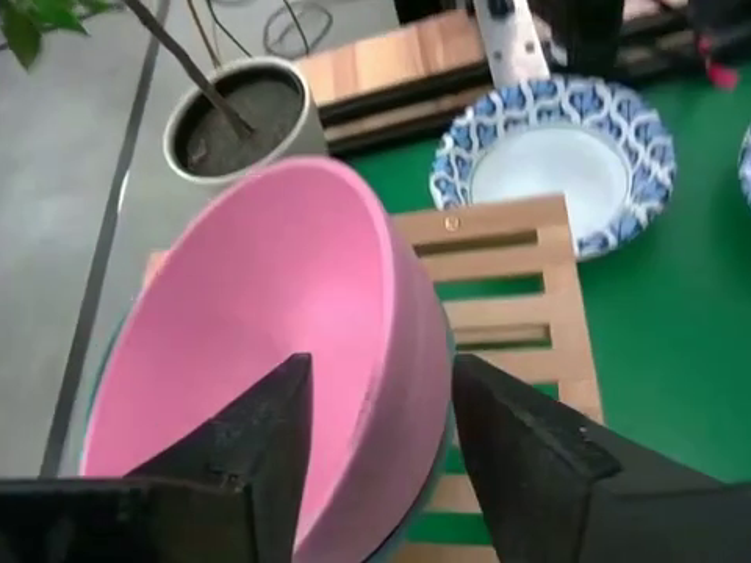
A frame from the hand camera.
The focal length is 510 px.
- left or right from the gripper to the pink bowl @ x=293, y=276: left
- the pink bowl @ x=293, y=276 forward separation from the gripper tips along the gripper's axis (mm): 120
